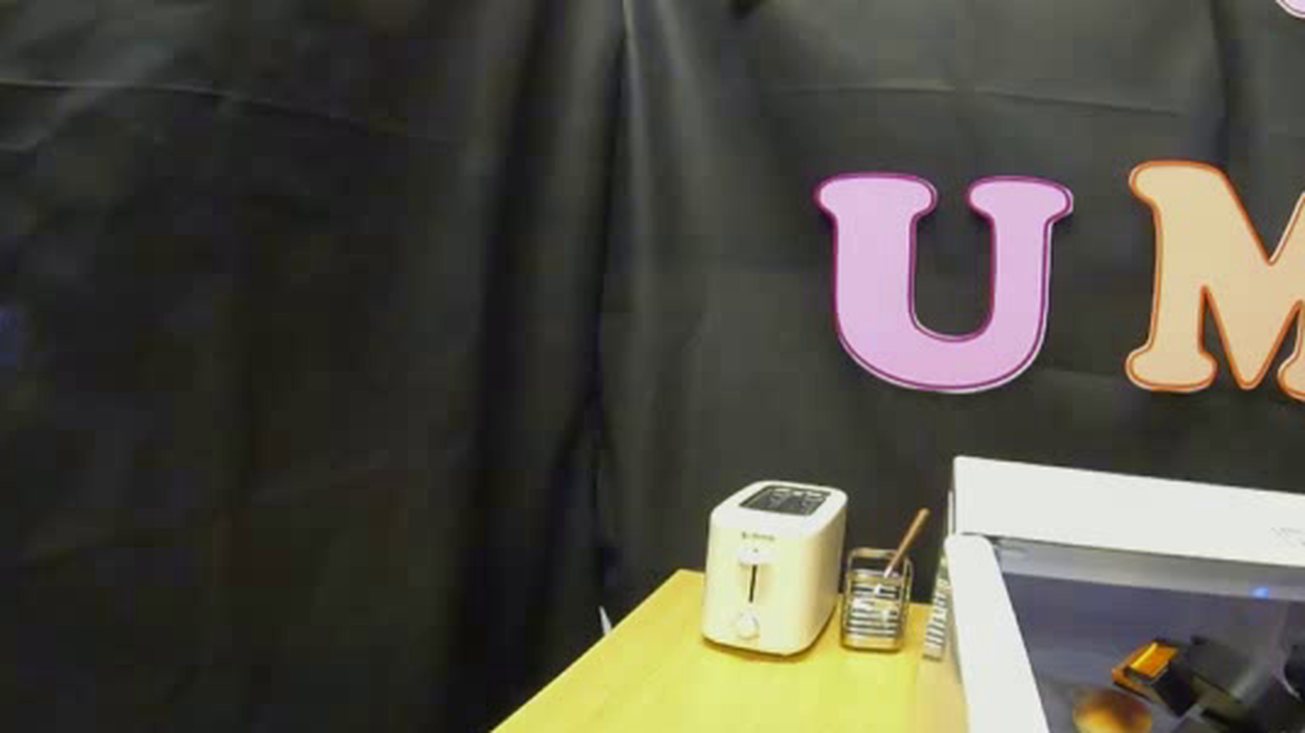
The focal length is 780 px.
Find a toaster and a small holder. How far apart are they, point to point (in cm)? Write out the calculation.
Toaster: pixel (773, 565), depth ≈ 73.9 cm
Small holder: pixel (878, 597), depth ≈ 77.9 cm
Difference in the image plane ≈ 12.9 cm
Depth difference = 77.9 - 73.9 = 4.0 cm
Total distance = sqrt(difference in the image plane^2 + depth difference^2) = sqrt(12.9^2 + 4.0^2) = 13.5 cm
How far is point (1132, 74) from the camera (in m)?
0.697
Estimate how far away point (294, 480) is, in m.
0.625
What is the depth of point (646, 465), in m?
1.037
